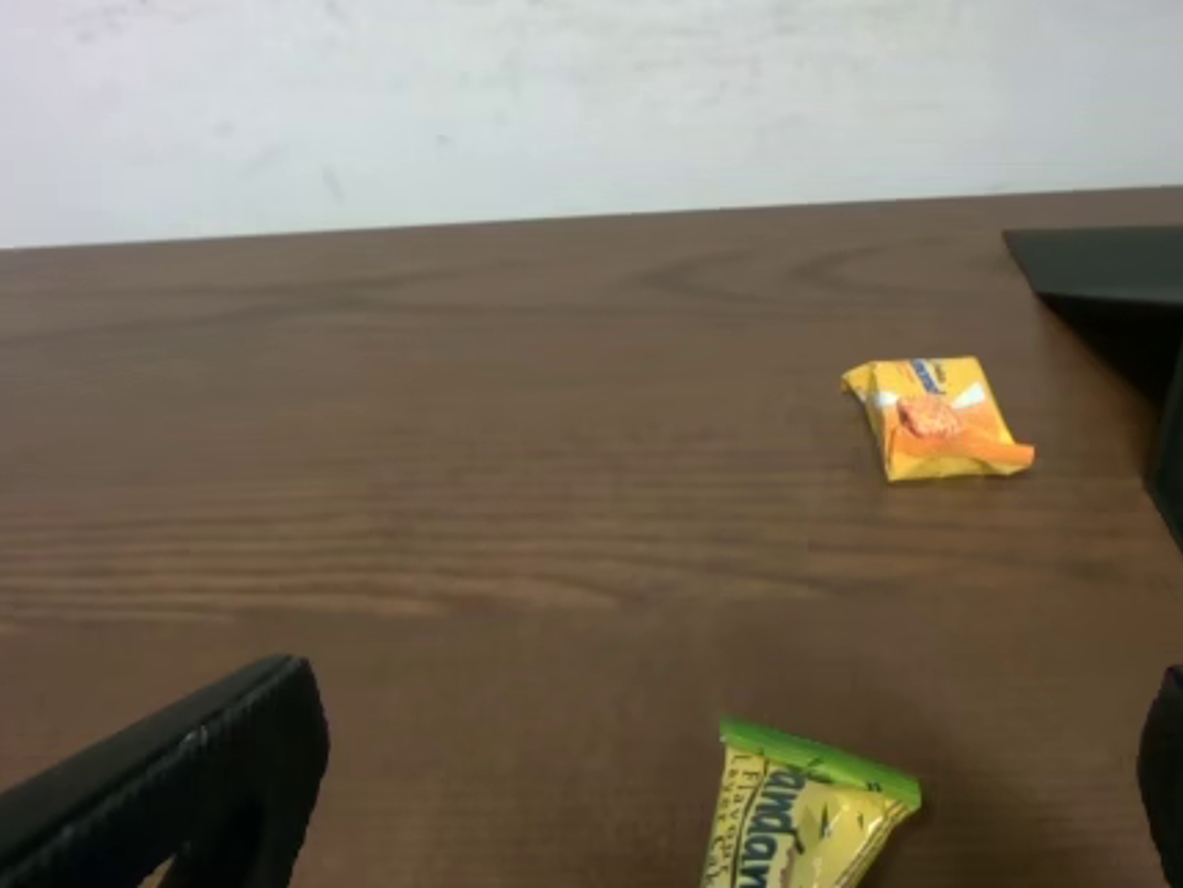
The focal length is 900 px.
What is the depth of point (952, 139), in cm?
60.5
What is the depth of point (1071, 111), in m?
0.593
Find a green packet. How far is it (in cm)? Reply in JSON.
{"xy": [814, 803], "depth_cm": 21.4}
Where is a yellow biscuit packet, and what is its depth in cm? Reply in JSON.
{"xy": [925, 395], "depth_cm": 36.8}
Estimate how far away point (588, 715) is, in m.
0.280
